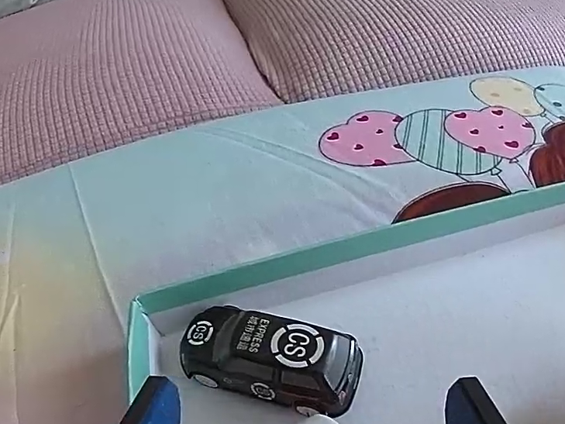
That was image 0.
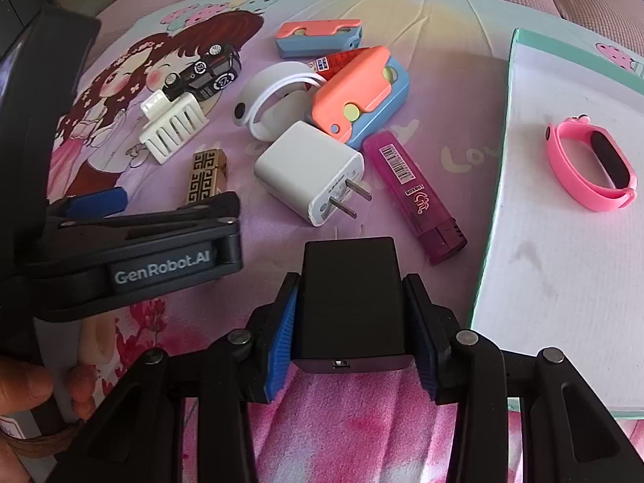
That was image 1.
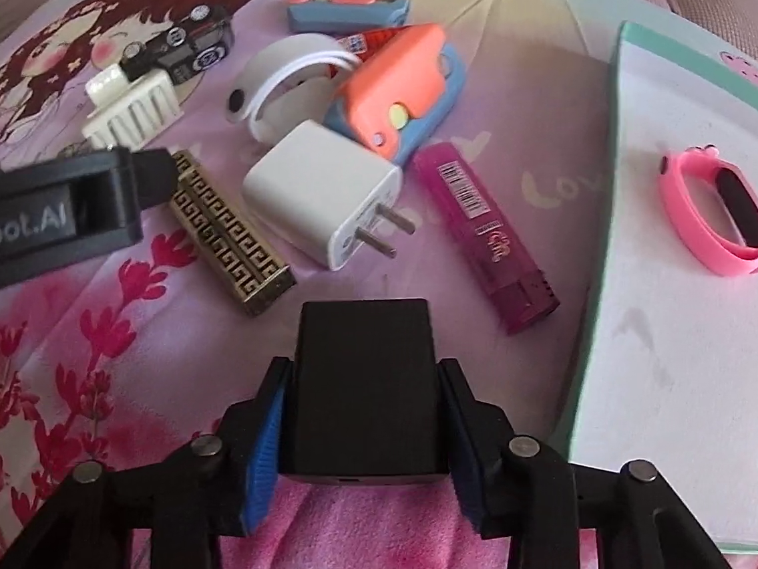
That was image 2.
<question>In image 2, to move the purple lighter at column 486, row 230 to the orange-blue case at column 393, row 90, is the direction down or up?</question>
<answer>up</answer>
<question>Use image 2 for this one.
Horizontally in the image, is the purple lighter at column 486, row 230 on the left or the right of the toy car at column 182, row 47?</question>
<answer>right</answer>
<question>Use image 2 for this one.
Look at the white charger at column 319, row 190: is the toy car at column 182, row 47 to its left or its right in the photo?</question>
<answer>left</answer>
